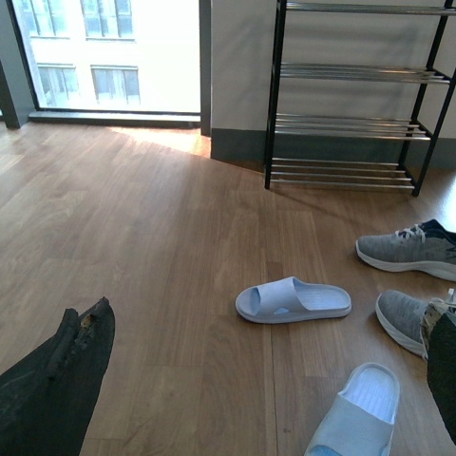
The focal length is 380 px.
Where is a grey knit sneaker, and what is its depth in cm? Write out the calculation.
Location: (434, 251)
Opposite edges: (417, 269), (424, 222)
Size in the image = √((424 − 417)² + (269 − 222)²) = 48 px
Physical size ≈ 10.9 cm
Distance = focal length × physical size / size in the image = 380 × 10.9 / 48 = 86.3 cm
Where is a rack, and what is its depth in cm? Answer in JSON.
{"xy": [369, 175], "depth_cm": 133.3}
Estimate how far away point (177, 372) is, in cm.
66.3
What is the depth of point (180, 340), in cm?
72.0
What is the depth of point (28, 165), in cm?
141.8
